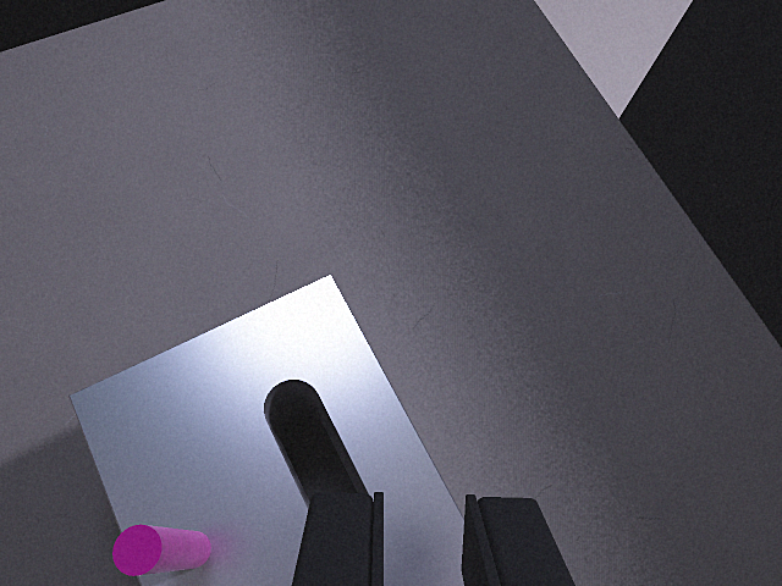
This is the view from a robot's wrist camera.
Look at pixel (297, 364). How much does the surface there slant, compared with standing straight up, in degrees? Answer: Approximately 90 degrees
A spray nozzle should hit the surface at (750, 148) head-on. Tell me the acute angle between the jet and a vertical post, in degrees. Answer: Approximately 90 degrees
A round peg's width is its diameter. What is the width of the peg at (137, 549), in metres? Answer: Approximately 0.010 m
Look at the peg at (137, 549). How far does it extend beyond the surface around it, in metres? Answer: Approximately 0.055 m
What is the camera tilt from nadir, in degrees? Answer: Approximately 21 degrees
